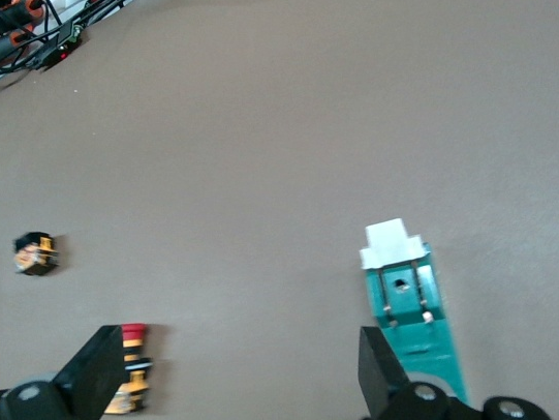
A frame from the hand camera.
* **farther of the switch at pixel 411,311 and the spot at pixel 206,343:** the spot at pixel 206,343
* **farther of the spot at pixel 209,95 and the spot at pixel 181,355:** the spot at pixel 209,95
* **farther of the spot at pixel 348,22 and the spot at pixel 462,187:** the spot at pixel 348,22
* **farther of the spot at pixel 304,253 and the spot at pixel 138,15:** the spot at pixel 138,15
